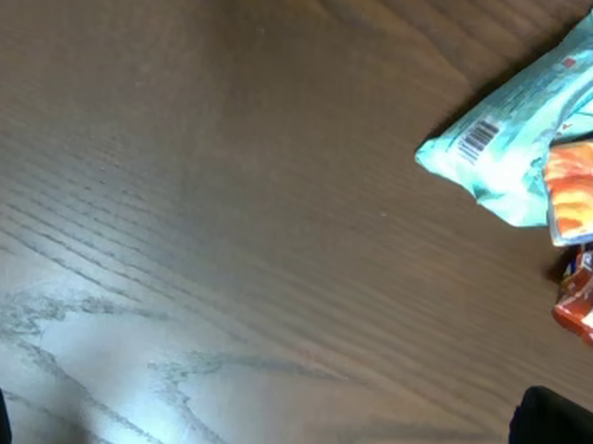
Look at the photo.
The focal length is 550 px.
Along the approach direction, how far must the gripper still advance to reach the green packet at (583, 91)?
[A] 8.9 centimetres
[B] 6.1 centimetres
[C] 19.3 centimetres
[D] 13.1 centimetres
C
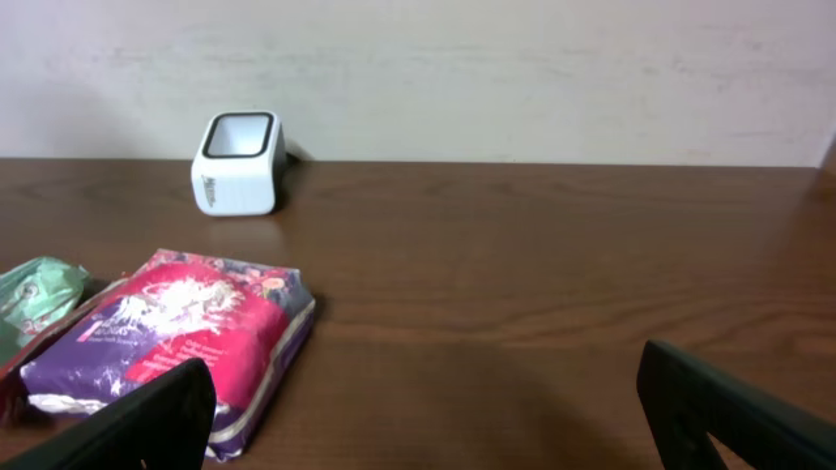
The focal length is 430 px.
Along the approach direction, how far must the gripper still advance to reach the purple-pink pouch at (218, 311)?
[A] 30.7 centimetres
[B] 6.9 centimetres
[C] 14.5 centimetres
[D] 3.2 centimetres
C
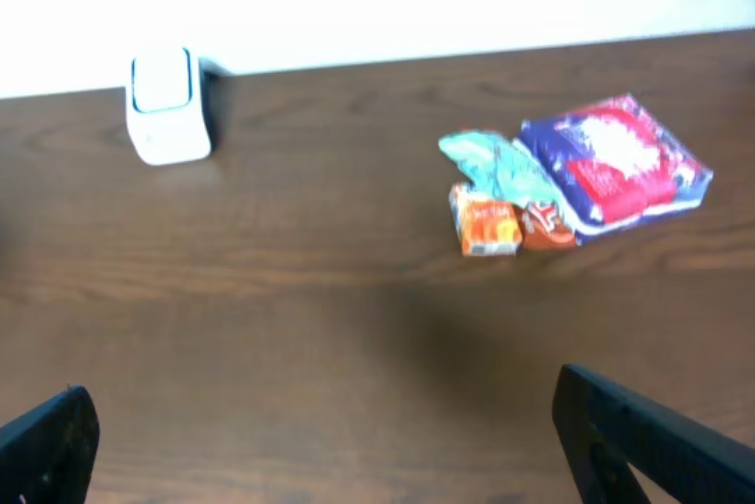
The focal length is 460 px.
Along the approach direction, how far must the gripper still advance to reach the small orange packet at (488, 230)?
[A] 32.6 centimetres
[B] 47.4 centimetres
A
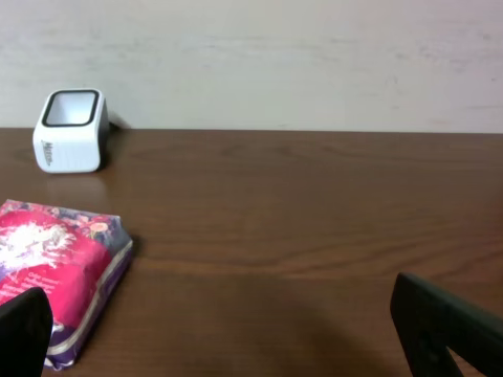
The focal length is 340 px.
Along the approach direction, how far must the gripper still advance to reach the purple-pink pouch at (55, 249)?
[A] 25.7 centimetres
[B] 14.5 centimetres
B
